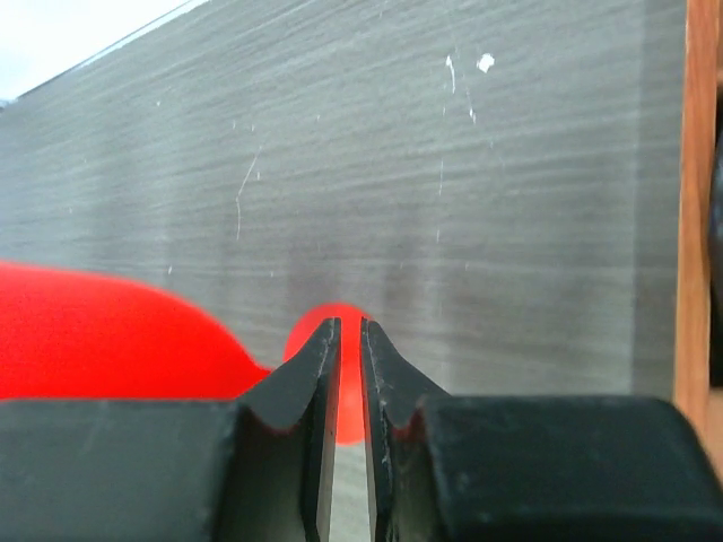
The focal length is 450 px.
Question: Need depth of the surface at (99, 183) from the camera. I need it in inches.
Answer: 16.6 inches, roughly.

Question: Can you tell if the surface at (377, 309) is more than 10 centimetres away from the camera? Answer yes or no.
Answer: yes

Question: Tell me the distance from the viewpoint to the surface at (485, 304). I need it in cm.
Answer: I'd estimate 19.4 centimetres.

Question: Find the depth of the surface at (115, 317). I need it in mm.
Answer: Its depth is about 145 millimetres.

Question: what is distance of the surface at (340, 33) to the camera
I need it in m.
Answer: 0.258 metres from the camera.

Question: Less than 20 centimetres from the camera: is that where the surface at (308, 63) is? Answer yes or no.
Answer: no

